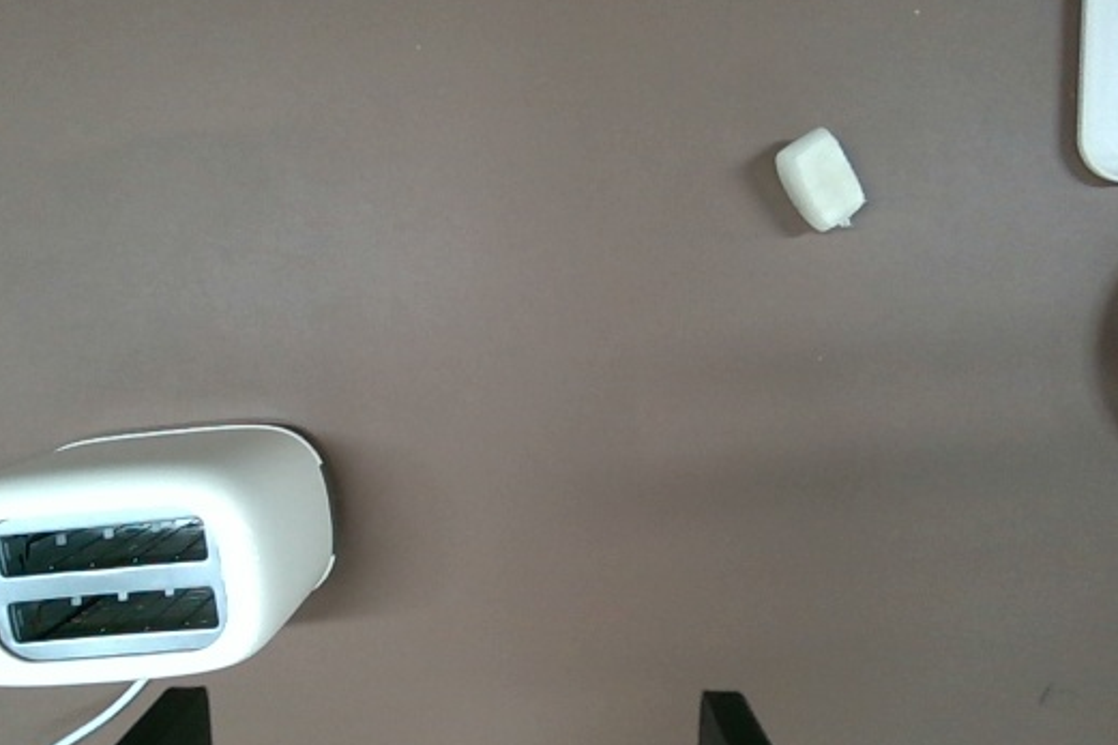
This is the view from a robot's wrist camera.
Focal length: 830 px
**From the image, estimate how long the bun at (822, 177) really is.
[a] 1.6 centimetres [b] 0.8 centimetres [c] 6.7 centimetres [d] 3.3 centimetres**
c

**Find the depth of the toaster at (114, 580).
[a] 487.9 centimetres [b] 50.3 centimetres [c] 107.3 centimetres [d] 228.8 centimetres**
b

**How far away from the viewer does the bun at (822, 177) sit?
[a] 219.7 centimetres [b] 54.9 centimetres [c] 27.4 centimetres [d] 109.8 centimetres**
b

